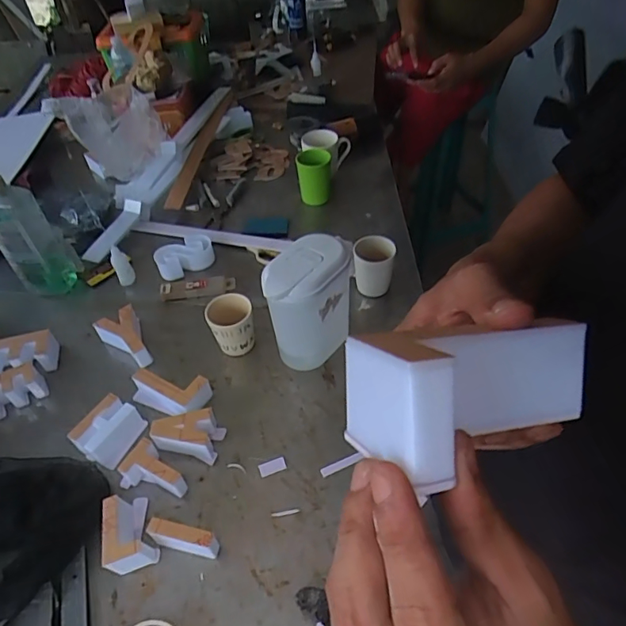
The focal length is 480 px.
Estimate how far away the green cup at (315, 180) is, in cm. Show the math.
Endpoints: (313, 147), (314, 206)
True span ≈ 13.1 cm
Span in pixels = sqrt((314 - 313)^2 + (206 - 147)^2) = 59 px
Distance from the camera = focal length * true span / span in pixels = 480 * 13.1 / 59 = 106.6 cm
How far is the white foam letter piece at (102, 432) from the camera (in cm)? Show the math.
Endpoints: (136, 408), (86, 458)
True span ≈ 10.3 cm
Span in pixels = sqrt((136 - 86)^2 + (458 - 408)^2) = 71 px
Distance from the camera = focal length * true span / span in pixels = 480 * 10.3 / 71 = 69.6 cm
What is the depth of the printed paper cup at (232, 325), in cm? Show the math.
Endpoints: (230, 292), (230, 356)
True span ≈ 10.5 cm
Span in pixels = 356 - 292 = 64 px
Distance from the camera = focal length * true span / span in pixels = 480 * 10.5 / 64 = 78.8 cm
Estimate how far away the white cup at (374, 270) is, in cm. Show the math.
Endpoints: (374, 235), (374, 298)
True span ≈ 11.2 cm
Span in pixels = 298 - 235 = 63 px
Distance from the camera = focal length * true span / span in pixels = 480 * 11.2 / 63 = 85.3 cm
